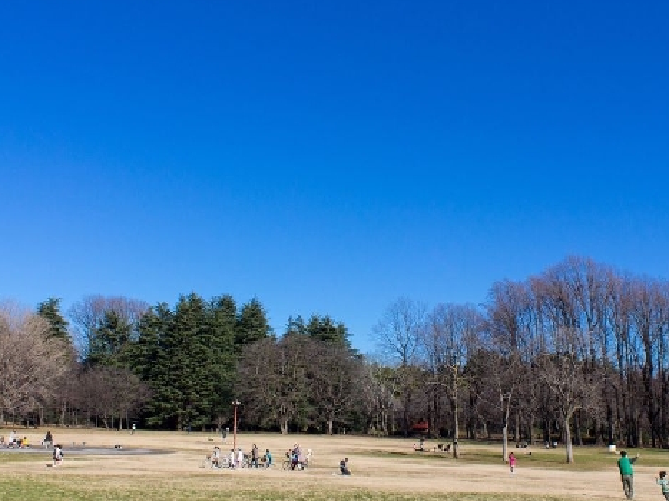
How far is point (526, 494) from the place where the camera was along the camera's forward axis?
3106cm

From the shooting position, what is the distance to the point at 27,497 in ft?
81.3

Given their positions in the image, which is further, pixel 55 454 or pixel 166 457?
pixel 166 457

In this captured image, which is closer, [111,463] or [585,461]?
[111,463]

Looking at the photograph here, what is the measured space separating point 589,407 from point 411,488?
1435 inches

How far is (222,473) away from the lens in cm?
4028

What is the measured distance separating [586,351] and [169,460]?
4587 centimetres

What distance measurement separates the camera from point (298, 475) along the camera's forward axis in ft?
132

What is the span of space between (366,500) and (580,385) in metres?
37.0

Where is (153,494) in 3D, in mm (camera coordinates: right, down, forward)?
(-6400, 8665, 27002)

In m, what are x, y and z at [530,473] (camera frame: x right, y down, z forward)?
(11.91, 13.50, 45.73)

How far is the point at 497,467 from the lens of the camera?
50.9 meters

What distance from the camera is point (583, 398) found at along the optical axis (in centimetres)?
6508

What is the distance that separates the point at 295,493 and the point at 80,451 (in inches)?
1199

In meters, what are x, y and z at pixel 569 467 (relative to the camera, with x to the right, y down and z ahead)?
(16.37, 15.10, 52.44)

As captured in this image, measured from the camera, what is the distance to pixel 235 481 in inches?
1377

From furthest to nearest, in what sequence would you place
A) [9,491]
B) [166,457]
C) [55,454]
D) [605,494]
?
[166,457] → [55,454] → [605,494] → [9,491]

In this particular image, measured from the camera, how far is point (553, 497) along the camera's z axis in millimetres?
30260

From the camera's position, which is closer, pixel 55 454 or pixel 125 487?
pixel 125 487

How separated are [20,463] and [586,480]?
101 ft

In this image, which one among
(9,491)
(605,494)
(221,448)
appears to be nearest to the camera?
(9,491)

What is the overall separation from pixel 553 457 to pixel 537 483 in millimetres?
27287

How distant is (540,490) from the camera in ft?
110
